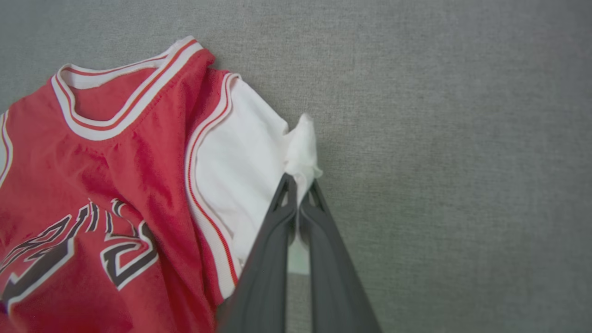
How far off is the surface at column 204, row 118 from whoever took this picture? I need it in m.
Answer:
0.17 m
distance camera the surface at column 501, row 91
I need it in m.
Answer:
0.14 m
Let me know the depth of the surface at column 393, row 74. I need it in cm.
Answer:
16 cm
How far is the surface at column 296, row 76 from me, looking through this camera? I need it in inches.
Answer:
7 in
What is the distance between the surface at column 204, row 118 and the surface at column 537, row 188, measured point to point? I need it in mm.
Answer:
226 mm
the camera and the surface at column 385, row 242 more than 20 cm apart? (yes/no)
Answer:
no
